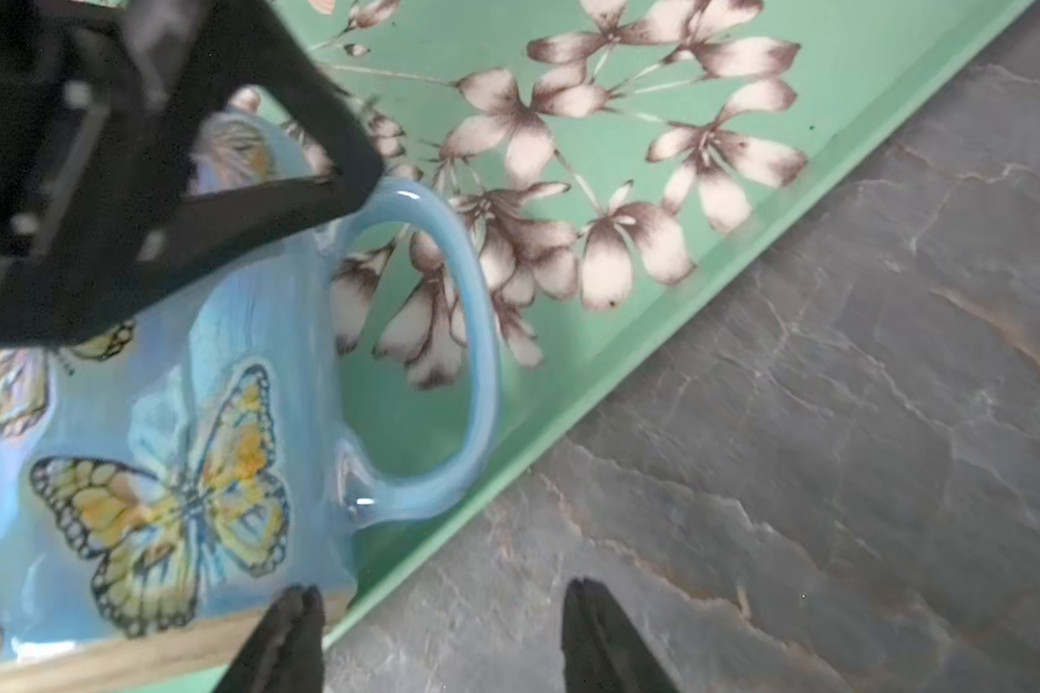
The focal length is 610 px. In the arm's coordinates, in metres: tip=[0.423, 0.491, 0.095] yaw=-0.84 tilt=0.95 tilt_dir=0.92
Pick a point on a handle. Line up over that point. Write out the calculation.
Handle: at (384, 500)
Where the gripper would land: (510, 599)
Error right in the image ≈ -0.023 m
Error up in the image ≈ 0.021 m
Image right, in the arm's axes = (cos(yaw), sin(yaw)) = (cos(-0.84), sin(-0.84)) = (0.667, -0.745)
Image up, in the arm's axes = (-sin(yaw), cos(yaw)) = (0.745, 0.667)
Move = error right × image right + error up × image up = -0.023 × (0.667, -0.745) + 0.021 × (0.745, 0.667) = (0.000, 0.031) m
Goal = tip + move = (0.423, 0.491) + (0.000, 0.031) = (0.423, 0.522) m
Distance to move = √(0.000² + 0.031²) = 0.031 m
Lined up before moving (within 0.02 m)? 0.031 ≥ 0.02, so no
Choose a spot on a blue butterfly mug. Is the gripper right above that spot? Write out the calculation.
Blue butterfly mug: at (161, 481)
Where the gripper would land: (510, 599)
Error right in the image ≈ -0.051 m
Error up in the image ≈ 0.020 m
Image right, in the arm's axes = (cos(yaw), sin(yaw)) = (cos(-0.84), sin(-0.84)) = (0.667, -0.745)
Image up, in the arm's axes = (-sin(yaw), cos(yaw)) = (0.745, 0.667)
Move = error right × image right + error up × image up = -0.051 × (0.667, -0.745) + 0.020 × (0.745, 0.667) = (-0.019, 0.051) m
Goal = tip + move = (0.423, 0.491) + (-0.019, 0.051) = (0.404, 0.542) m
Distance to move = √((-0.019)² + 0.051²) = 0.054 m
Lined up (within 0.02 m)? 0.054 ≥ 0.02, so no
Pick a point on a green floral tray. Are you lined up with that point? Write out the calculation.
Green floral tray: at (627, 24)
Where the gripper would land: (510, 599)
Error right in the image ≈ 0.053 m
Error up in the image ≈ 0.167 m
Image right, in the arm's axes = (cos(yaw), sin(yaw)) = (cos(-0.84), sin(-0.84)) = (0.667, -0.745)
Image up, in the arm's axes = (-sin(yaw), cos(yaw)) = (0.745, 0.667)
Move = error right × image right + error up × image up = 0.053 × (0.667, -0.745) + 0.167 × (0.745, 0.667) = (0.160, 0.072) m
Goal = tip + move = (0.423, 0.491) + (0.160, 0.072) = (0.583, 0.563) m
Distance to move = √(0.160² + 0.072²) = 0.175 m
Lined up (within 0.02 m)? 0.175 ≥ 0.02, so no
